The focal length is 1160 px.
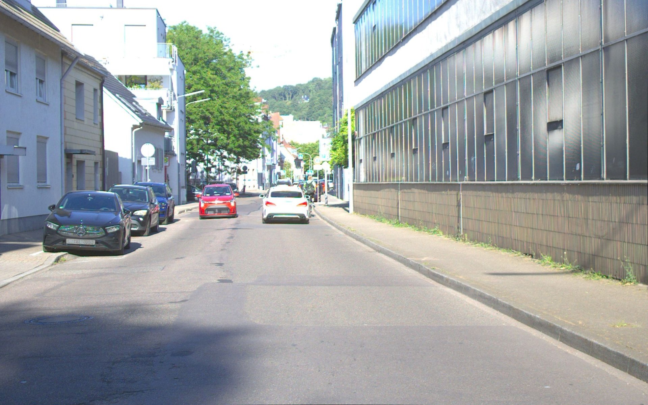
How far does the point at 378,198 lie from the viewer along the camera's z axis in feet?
150

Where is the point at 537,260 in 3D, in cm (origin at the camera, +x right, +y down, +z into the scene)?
(383, 109, 2055)

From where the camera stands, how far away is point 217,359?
10107 mm

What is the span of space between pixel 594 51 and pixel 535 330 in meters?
6.43

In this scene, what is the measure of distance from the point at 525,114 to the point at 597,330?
1084cm

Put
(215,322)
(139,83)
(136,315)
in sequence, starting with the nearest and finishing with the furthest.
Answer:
(215,322), (136,315), (139,83)

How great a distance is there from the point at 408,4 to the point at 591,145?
2062 centimetres

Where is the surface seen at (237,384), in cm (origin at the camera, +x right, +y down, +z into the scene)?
(-65, 141, 885)

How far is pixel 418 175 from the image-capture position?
3554 cm

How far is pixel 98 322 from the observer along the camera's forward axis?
43.5 ft

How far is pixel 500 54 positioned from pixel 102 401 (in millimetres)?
17183

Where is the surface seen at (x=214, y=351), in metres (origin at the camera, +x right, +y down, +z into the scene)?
(-1.00, 1.41, 10.72)

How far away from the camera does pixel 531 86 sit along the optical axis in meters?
21.4

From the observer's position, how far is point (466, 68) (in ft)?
90.1

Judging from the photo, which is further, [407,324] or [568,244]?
[568,244]

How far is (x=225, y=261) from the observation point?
2321 centimetres

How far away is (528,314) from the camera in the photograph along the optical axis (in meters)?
13.1

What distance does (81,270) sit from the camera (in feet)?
73.1

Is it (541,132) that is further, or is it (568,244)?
(541,132)

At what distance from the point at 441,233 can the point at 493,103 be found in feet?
21.5

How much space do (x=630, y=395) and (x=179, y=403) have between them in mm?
3372

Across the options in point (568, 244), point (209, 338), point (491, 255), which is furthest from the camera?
point (491, 255)

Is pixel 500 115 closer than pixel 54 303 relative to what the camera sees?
No
